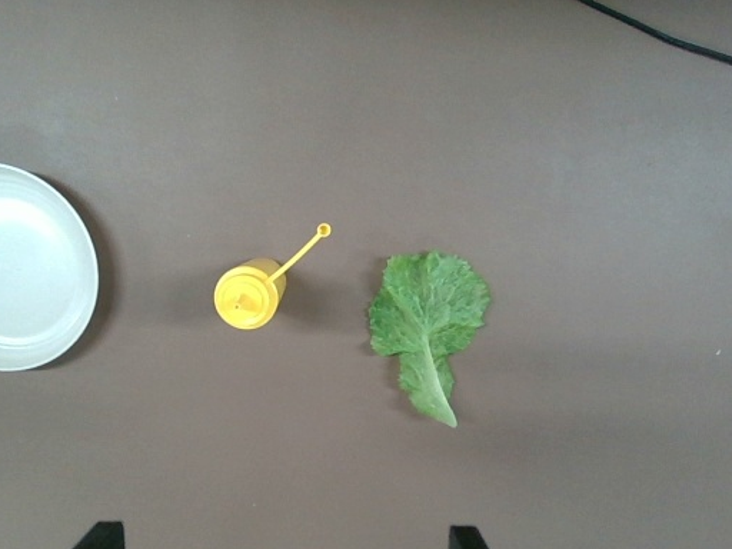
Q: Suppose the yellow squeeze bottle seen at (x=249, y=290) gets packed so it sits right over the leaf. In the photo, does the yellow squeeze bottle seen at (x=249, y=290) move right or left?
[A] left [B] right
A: [B]
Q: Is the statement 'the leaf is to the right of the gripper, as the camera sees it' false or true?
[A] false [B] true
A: [B]
